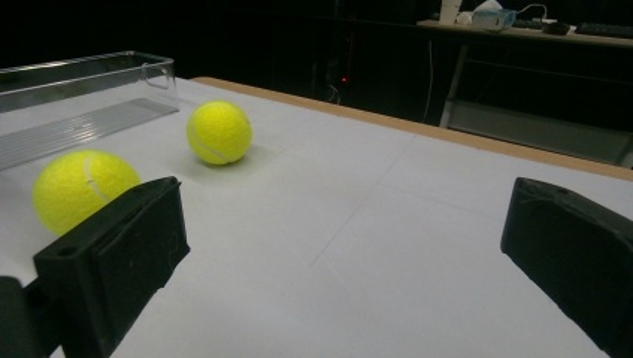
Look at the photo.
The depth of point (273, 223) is 26.8 cm.
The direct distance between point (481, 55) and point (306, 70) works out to 79.0 cm.
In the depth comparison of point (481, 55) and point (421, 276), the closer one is point (421, 276).
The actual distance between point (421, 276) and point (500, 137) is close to 156.6 cm.
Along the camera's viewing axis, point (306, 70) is 147.7 cm out.
